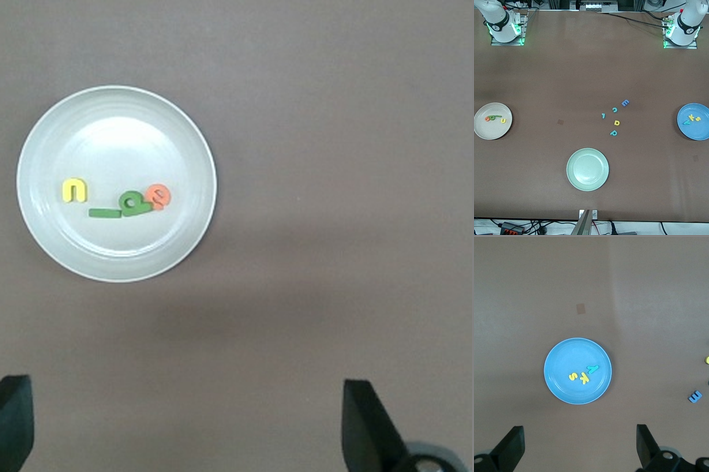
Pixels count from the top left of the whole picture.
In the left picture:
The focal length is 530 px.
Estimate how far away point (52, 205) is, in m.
0.546
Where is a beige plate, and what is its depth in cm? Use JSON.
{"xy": [114, 141], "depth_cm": 54.4}
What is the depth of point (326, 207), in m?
0.566
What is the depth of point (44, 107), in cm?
54.0
